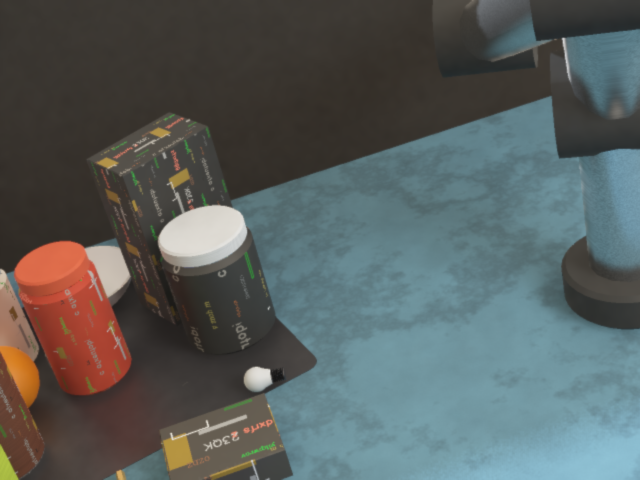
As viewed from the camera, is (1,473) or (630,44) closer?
(630,44)

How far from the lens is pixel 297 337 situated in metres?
1.00

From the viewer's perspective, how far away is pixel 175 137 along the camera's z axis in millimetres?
1004

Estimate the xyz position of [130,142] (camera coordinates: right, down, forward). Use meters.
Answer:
(-0.175, -0.090, 1.016)

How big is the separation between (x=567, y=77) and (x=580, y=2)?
0.15 metres

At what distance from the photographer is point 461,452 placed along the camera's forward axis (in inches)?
33.09

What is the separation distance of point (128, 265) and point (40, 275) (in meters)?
0.14

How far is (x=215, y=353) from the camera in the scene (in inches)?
39.23

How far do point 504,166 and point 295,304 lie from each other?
0.29 meters

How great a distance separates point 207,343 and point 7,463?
0.669 feet

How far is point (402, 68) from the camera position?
144.2cm

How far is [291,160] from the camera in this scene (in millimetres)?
1466

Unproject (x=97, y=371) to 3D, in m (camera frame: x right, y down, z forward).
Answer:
(-0.197, 0.116, 0.977)

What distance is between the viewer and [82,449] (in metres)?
0.94

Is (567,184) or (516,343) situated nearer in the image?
(516,343)

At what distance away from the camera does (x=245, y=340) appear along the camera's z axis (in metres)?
0.99
